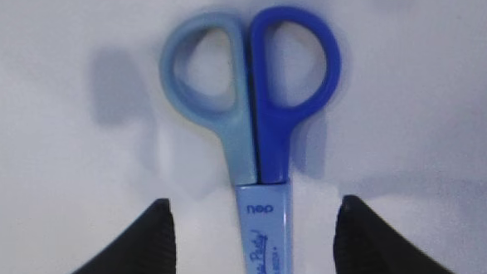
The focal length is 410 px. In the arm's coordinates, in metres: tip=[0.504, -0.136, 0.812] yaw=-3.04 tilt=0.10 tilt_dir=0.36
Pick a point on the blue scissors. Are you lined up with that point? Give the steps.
Blue scissors: at (253, 155)
Going straight down, the gripper lands at: (255, 186)
Error right in the image ≈ -0.001 m
Error up in the image ≈ 0.009 m
Image right, in the arm's axes = (cos(yaw), sin(yaw)) = (cos(-3.04), sin(-3.04)) = (-0.995, -0.101)
Image up, in the arm's axes = (-sin(yaw), cos(yaw)) = (0.101, -0.995)
Move = error right × image right + error up × image up = -0.001 × (-0.995, -0.101) + 0.009 × (0.101, -0.995) = (0.002, -0.009) m
Goal = tip + move = (0.504, -0.136) + (0.002, -0.009) = (0.506, -0.145) m
Distance to move = √(0.002² + (-0.009)²) = 0.009 m
Lined up (within 0.02 m)? 0.009 < 0.02, so yes
